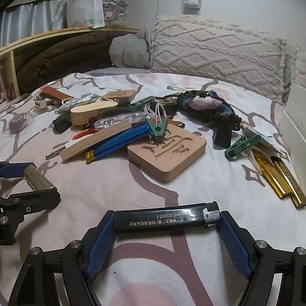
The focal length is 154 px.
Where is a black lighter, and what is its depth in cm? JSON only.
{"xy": [167, 217], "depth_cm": 10.6}
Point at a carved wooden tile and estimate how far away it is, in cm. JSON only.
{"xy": [167, 152], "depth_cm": 15.8}
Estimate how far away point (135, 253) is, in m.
0.094
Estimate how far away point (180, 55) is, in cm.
54.8
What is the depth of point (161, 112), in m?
0.245
